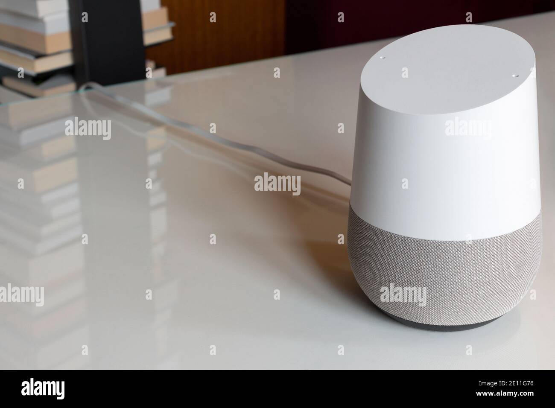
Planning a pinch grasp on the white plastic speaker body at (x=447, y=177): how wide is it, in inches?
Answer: 3.5in
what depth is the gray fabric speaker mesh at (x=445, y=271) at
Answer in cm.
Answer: 47.5cm
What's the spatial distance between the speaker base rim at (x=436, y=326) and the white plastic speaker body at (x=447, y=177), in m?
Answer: 0.087m
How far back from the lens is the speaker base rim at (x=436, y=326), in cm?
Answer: 50.5cm
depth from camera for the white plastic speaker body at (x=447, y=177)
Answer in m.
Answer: 0.462m
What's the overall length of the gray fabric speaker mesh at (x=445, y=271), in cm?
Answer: 9.0cm
